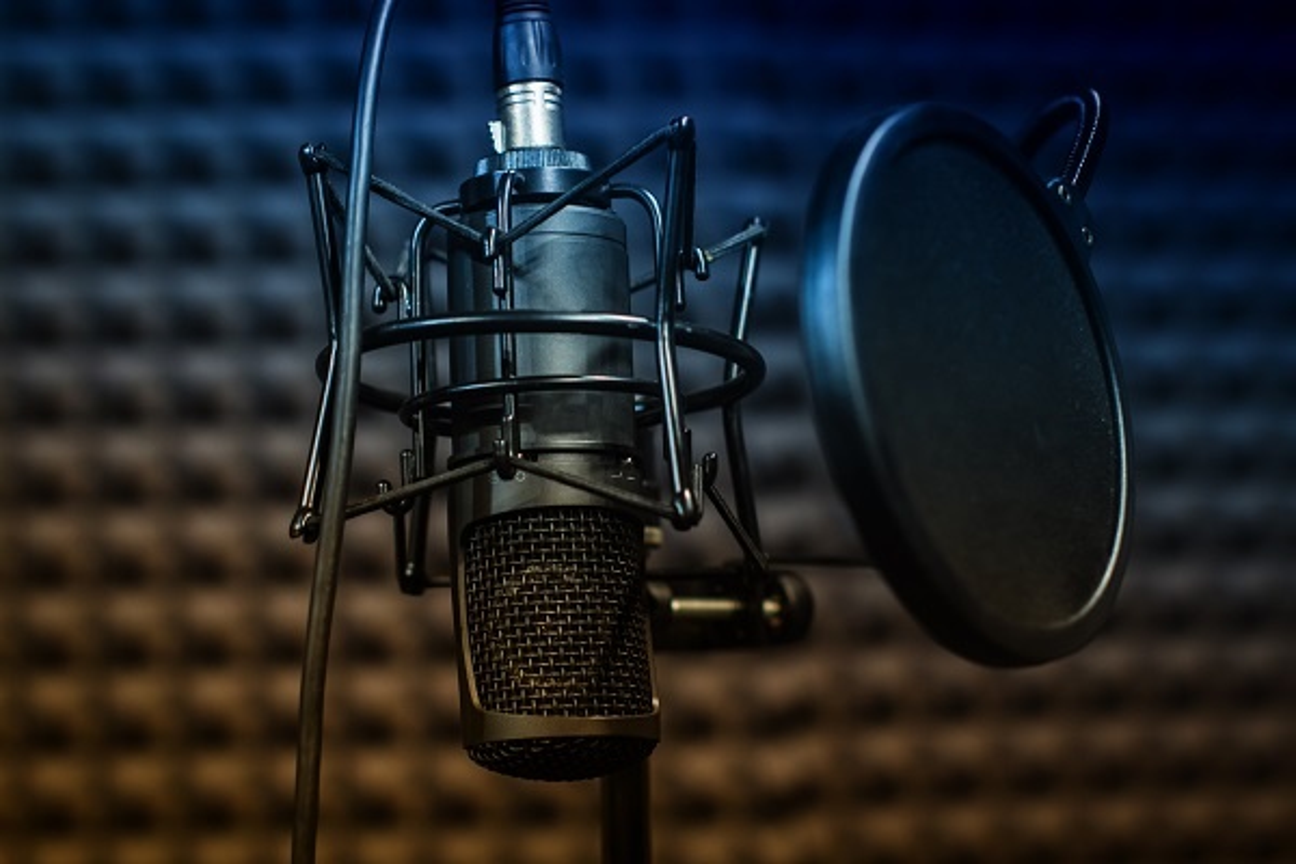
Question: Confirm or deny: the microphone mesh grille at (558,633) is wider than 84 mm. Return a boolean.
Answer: False

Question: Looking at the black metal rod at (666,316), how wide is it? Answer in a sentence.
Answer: I'd put it at 5 mm.

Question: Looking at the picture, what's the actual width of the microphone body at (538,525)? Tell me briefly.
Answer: About 56 mm across.

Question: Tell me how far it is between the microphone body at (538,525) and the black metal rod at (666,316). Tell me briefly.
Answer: Approximately 74 mm.

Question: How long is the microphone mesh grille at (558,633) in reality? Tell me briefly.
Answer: Somewhere around 79 mm.

